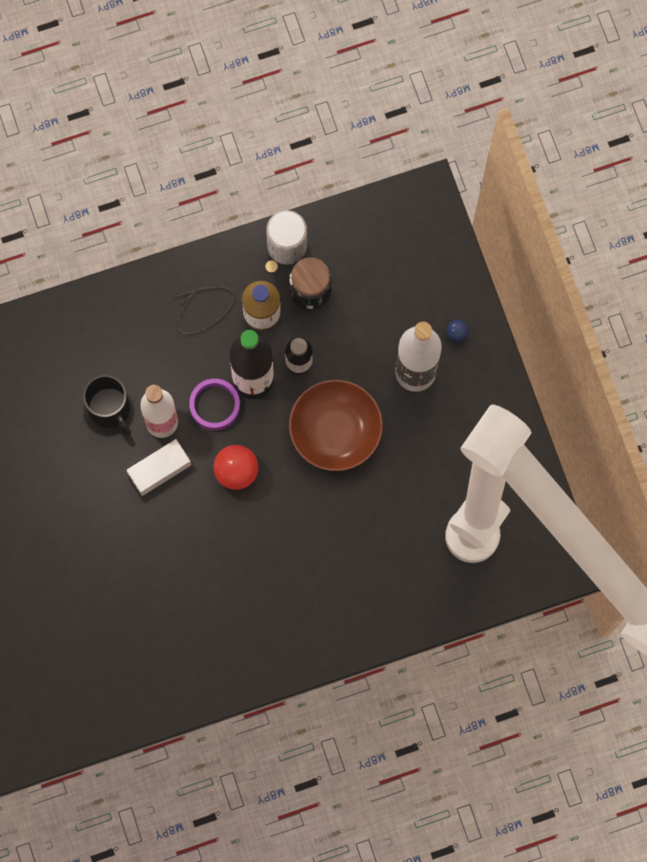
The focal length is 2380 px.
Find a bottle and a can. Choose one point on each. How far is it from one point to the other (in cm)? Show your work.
Bottle: at (158, 412), depth ≈ 424.4 cm
Can: at (286, 237), depth ≈ 437.4 cm
Gap across the image ≈ 39.3 cm
Depth gap = 437.4 - 424.4 = 13.0 cm
Distance = √(gap across the image² + depth gap²) = √(39.3² + 13.0²) = 41.4 cm
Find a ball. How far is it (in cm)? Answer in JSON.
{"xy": [457, 330], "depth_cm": 441.1}
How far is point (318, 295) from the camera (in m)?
4.380
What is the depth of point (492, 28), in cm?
551.5
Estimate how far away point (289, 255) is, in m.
4.416
